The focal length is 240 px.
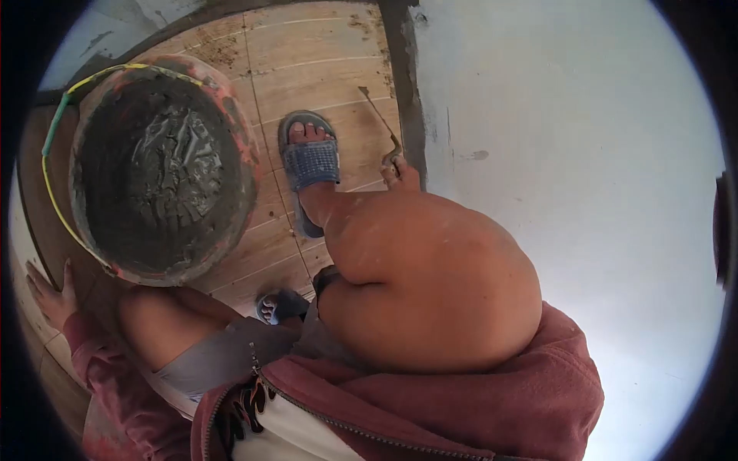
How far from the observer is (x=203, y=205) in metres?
0.320

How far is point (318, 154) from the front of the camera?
0.408 m

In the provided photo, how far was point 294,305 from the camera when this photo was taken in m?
0.555

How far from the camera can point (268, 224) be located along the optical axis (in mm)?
471

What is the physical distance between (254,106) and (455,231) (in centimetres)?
42.2

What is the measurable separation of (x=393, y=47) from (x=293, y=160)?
1.189ft

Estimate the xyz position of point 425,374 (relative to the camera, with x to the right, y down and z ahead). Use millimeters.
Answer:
(34, 90, 127)

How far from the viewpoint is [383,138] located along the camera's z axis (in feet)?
1.710

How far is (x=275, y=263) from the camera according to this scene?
510 millimetres

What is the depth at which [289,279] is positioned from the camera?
539mm

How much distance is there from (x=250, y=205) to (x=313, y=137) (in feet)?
0.711

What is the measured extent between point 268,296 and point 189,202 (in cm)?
29.4

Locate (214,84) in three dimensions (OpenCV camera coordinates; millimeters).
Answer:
(-162, -152, 167)

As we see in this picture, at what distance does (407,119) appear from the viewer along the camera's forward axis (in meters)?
0.507

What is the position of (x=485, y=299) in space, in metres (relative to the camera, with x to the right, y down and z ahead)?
(0.062, 0.037, 0.114)

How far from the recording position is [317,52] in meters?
0.368
